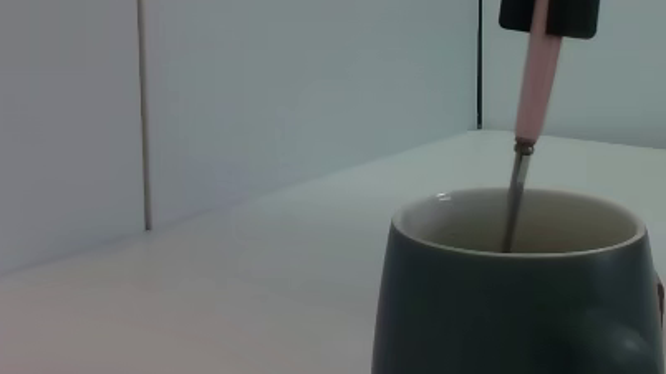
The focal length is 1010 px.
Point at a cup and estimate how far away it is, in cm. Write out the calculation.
Pixel: (517, 361)
Opposite edges: (376, 330), (660, 330)
Apparent size = 660 - 376 = 284 px
Actual size ≈ 8.2 cm
Distance from the camera = focal length × actual size / apparent size = 1010 × 8.2 / 284 = 29.2 cm
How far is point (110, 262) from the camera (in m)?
0.564
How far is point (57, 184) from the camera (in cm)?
56.4
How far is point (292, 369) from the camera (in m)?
0.424
